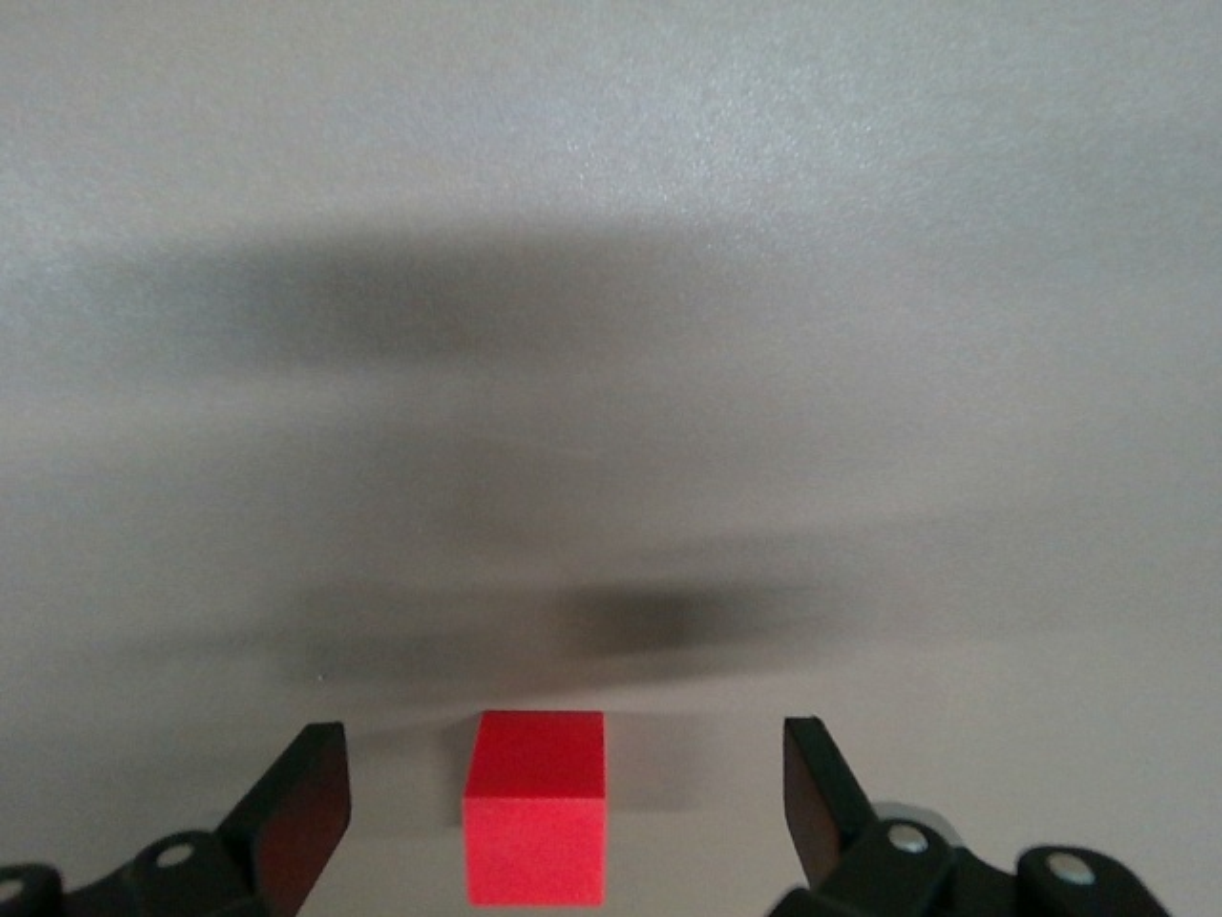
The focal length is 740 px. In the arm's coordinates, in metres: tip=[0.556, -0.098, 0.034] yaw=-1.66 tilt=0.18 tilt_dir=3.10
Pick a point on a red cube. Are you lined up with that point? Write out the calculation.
Red cube: at (537, 782)
Where the gripper would land: (572, 634)
Gap right in the picture ≈ -0.009 m
Gap up in the picture ≈ -0.028 m
Picture right, in the arm's axes = (cos(yaw), sin(yaw)) = (cos(-1.66), sin(-1.66)) = (-0.089, -0.996)
Picture up, in the arm's axes = (-sin(yaw), cos(yaw)) = (0.996, -0.089)
Move = gap right * picture right + gap up * picture up = -0.009 * (-0.089, -0.996) + (-0.028) * (0.996, -0.089) = (-0.027, 0.011) m
New position = tip + move = (0.556, -0.098) + (-0.027, 0.011) = (0.529, -0.087) m
Distance to move = sqrt((-0.027)^2 + 0.011^2) = 0.029 m
Lined up (within 0.02 m)? 0.029 >= 0.02, so no
